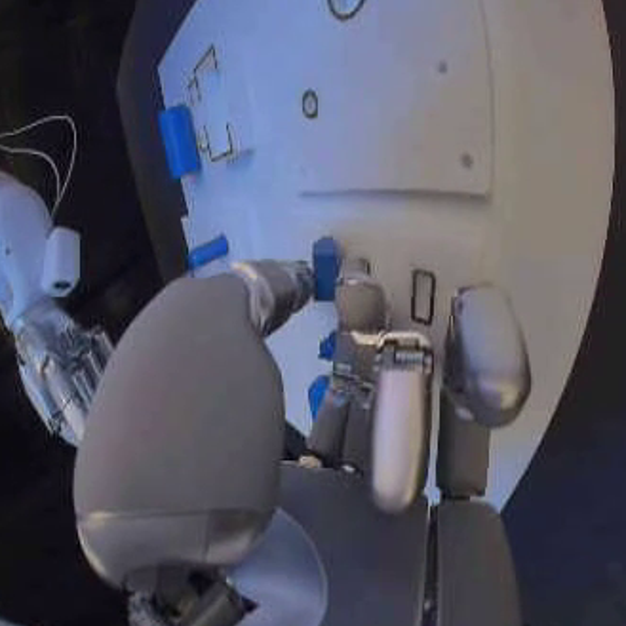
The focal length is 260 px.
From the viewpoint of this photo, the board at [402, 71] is 0.088m away.
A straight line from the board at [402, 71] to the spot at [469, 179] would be 0.046m long.
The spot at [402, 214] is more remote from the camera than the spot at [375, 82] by 0.021m.
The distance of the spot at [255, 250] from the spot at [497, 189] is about 0.183m.
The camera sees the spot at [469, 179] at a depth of 0.089m.
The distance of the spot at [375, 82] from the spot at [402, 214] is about 0.051m.
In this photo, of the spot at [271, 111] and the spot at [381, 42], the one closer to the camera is the spot at [381, 42].
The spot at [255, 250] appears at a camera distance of 0.219m.
